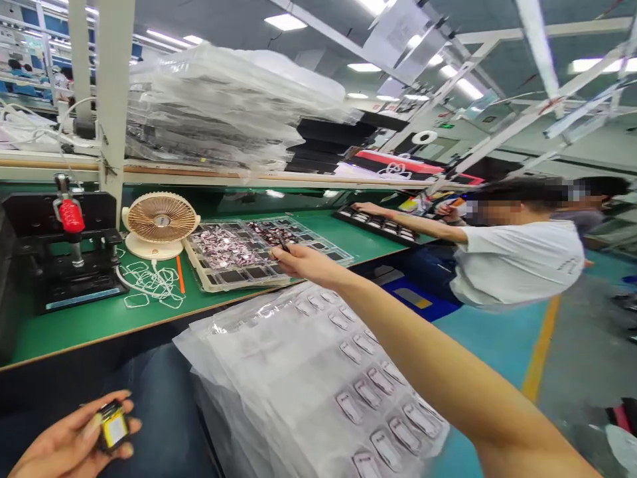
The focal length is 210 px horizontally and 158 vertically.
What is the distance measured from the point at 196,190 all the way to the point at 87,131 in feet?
2.760

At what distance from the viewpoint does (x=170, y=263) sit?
429 millimetres

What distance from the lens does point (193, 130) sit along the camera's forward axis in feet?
1.129

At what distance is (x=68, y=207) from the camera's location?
5.13 inches

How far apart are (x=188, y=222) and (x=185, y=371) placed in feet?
1.484

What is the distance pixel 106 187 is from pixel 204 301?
37.1cm

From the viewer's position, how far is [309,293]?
0.636 m

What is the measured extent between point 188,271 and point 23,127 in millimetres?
545

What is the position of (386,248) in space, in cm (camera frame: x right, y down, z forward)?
(24.2, 4.9, 118.6)

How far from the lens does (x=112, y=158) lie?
24.6 centimetres

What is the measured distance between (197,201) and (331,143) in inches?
28.27

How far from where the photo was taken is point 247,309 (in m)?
0.482

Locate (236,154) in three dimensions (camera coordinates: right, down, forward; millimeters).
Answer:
(-150, -246, 453)

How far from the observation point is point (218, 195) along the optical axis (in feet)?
3.894

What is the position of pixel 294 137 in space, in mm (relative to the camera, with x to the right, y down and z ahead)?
(-41, -292, 510)

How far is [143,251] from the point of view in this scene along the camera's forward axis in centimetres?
39.4

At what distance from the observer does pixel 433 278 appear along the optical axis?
5.804 feet

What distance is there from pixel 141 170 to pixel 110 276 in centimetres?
31.6
